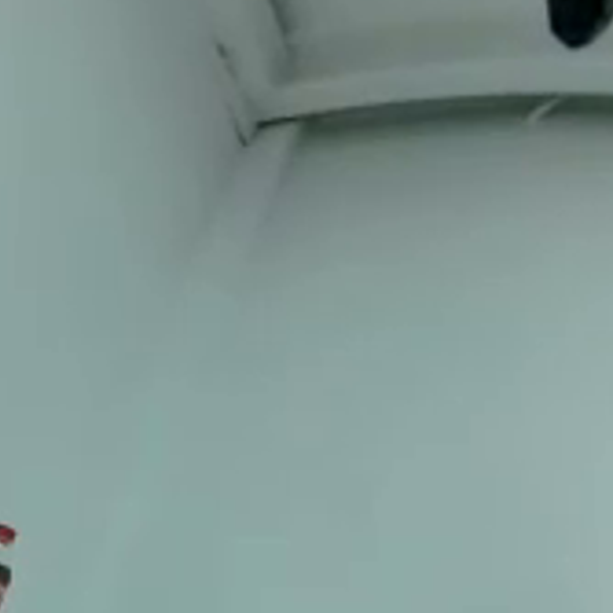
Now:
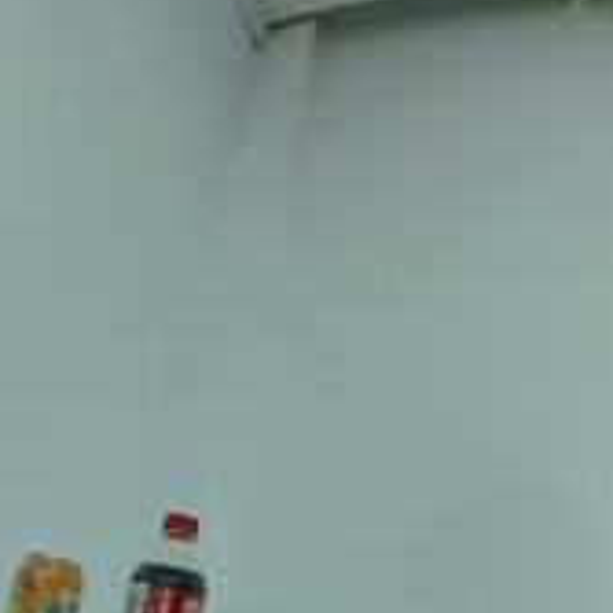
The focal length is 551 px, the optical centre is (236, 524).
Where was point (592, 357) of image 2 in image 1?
[443, 450]
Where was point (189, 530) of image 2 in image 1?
[7, 536]
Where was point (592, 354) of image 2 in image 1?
[444, 447]
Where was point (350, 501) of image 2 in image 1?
[212, 547]
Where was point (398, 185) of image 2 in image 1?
[322, 283]
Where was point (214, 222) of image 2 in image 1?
[164, 300]
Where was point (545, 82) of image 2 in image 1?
[481, 197]
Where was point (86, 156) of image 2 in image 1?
[45, 242]
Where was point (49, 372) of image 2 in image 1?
out of view
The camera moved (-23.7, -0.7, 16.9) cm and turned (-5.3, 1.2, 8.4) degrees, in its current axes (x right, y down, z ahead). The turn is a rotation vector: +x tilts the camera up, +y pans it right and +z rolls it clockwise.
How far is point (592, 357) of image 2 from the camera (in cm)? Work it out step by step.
In image 1: (443, 450)
Lens distortion: too large to triangulate
Estimated depth ≈ 75.5 cm
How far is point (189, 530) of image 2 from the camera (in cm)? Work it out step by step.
In image 1: (7, 536)
Lens distortion: too large to triangulate
Estimated depth ≈ 43.3 cm
